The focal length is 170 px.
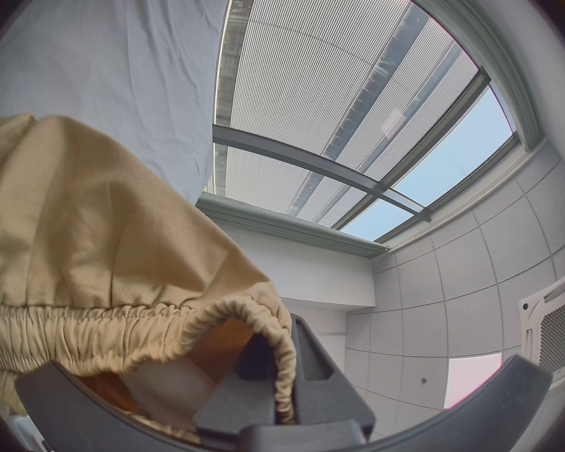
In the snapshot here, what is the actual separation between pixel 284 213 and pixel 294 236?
35.7 cm

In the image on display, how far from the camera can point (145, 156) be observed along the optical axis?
0.49 metres

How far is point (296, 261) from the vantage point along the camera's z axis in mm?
2188

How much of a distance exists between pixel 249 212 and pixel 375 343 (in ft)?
8.04

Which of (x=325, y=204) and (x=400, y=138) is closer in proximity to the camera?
(x=400, y=138)

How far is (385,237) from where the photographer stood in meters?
2.40

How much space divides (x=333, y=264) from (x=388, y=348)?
1.40 meters

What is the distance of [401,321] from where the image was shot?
5.484 feet

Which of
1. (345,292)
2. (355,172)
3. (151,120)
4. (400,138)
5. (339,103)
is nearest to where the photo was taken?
(151,120)

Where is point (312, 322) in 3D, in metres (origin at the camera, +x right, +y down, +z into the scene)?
(0.445, 1.416, 2.252)

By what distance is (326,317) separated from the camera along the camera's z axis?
236.6cm

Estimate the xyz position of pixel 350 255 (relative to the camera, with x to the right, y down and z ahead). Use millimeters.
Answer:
(1064, 459, 2513)

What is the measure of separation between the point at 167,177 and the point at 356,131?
134.7 centimetres

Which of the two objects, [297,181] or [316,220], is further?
[316,220]

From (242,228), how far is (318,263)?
113.3cm

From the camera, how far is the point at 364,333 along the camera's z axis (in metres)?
2.10

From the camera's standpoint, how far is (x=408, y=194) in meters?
1.67

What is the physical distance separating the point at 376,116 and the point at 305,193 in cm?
96.3

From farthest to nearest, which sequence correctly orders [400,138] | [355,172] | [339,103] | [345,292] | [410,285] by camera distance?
[345,292], [410,285], [355,172], [400,138], [339,103]

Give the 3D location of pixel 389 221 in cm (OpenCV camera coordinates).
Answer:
(145.9, -7.0, 207.3)

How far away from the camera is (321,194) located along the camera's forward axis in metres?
1.73

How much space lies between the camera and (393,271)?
6.899 ft
